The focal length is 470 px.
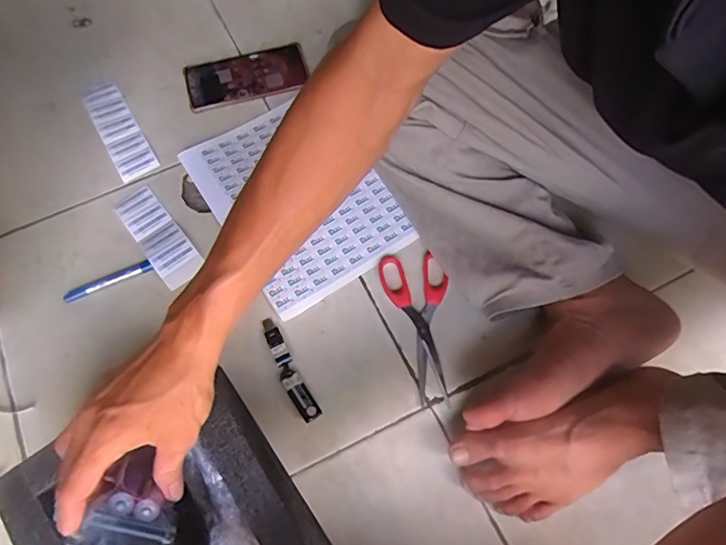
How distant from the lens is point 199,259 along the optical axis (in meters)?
0.54

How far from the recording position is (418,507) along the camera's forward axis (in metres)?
0.47

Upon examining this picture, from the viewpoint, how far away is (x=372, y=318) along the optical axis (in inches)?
20.97

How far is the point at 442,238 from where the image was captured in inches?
21.10

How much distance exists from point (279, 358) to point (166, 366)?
19.7 centimetres

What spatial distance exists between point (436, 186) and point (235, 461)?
343mm

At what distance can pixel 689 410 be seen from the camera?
0.39 m

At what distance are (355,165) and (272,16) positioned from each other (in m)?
0.49

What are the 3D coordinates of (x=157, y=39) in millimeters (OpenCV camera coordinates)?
(-301, -341, 671)

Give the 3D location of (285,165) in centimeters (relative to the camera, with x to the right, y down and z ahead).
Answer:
(-5.5, -7.5, 32.7)

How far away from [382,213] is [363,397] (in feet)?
0.72

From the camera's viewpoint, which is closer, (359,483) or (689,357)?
(359,483)

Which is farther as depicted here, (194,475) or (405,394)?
(405,394)

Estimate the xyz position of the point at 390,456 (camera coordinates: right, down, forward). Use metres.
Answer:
(0.027, 0.186, 0.483)

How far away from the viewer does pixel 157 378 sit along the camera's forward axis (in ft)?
1.01

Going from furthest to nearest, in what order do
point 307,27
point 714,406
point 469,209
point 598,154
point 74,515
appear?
point 307,27, point 469,209, point 598,154, point 714,406, point 74,515

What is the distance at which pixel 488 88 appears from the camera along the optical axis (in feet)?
1.54

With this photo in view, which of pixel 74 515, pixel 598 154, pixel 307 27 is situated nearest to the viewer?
pixel 74 515

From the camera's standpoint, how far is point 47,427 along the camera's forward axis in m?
0.48

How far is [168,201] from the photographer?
569 millimetres

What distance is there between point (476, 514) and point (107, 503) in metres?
0.33

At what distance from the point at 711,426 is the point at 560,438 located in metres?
0.11

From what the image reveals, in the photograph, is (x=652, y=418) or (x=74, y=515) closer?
(x=74, y=515)
